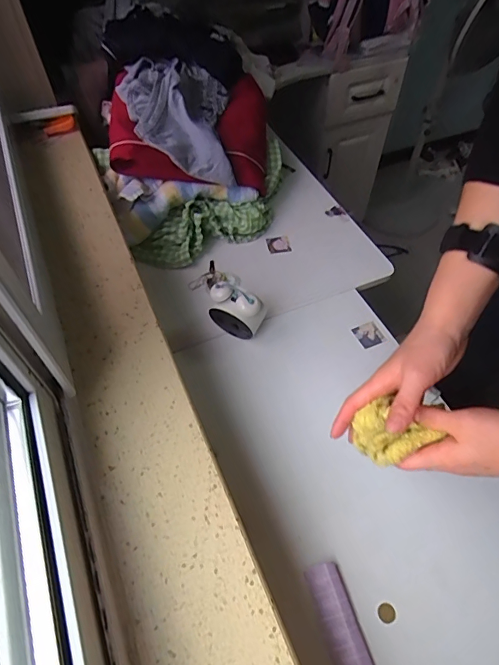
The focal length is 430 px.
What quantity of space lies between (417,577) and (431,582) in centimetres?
1.7

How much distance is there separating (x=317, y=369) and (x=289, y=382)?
0.052m

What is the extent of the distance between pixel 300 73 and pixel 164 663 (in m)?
1.464

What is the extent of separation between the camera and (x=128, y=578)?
0.403m

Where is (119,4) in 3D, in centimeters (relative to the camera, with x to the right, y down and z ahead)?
(-28.6, -72.3, 94.2)

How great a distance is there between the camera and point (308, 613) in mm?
541

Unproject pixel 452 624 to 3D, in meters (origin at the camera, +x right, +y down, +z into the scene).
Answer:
(0.246, 0.354, 0.517)

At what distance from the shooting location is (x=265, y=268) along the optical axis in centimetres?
83.0

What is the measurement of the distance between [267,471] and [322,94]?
4.182 ft

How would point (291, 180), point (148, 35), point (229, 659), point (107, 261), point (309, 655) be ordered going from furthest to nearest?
point (291, 180), point (148, 35), point (107, 261), point (309, 655), point (229, 659)

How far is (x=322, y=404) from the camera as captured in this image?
68.7 cm

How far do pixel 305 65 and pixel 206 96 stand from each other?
2.130ft

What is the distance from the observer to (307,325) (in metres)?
0.755

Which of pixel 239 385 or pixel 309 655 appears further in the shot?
pixel 239 385

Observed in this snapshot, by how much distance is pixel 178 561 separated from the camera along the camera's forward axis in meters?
0.409

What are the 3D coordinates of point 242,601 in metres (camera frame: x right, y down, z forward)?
(-0.006, 0.246, 0.390)

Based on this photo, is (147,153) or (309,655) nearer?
(309,655)

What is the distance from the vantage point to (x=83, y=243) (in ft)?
2.195

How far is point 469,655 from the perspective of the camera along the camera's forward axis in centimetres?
49.6

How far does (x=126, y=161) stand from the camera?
0.763 m

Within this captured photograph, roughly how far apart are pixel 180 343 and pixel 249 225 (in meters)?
0.288

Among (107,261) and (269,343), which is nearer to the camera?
(107,261)

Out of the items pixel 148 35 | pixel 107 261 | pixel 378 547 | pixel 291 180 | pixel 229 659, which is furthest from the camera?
pixel 291 180
